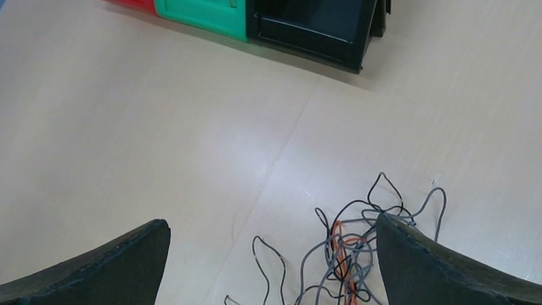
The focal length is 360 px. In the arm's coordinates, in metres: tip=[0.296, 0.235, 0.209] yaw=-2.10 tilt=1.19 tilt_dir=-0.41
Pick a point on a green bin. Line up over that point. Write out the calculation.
Green bin: pixel (200, 6)
Going straight down, the gripper lands at: (336, 259)
Offset right in the image ≈ -0.115 m
Offset up in the image ≈ 0.249 m
Image right, in the arm's axes = (cos(yaw), sin(yaw)) = (cos(-2.10), sin(-2.10)) = (-0.505, -0.863)
Image up, in the arm's axes = (-sin(yaw), cos(yaw)) = (0.863, -0.505)
Move = offset right × image right + offset up × image up = -0.115 × (-0.505, -0.863) + 0.249 × (0.863, -0.505) = (0.273, -0.026) m
Goal = tip + move = (0.296, 0.235) + (0.273, -0.026) = (0.569, 0.209) m
Distance to move = √(0.273² + (-0.026)²) = 0.274 m
Lined up already (within 0.02 m)? 0.274 ≥ 0.02, so no
